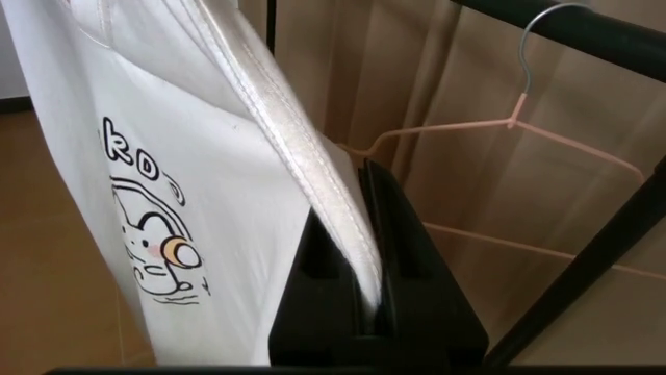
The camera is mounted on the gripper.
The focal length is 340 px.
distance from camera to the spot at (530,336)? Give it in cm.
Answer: About 35.5 centimetres from the camera.
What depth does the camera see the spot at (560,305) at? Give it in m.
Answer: Somewhere near 0.317 metres.
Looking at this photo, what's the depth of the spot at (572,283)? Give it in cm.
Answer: It's about 29.9 centimetres away.
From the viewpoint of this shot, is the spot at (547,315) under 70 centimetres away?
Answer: yes
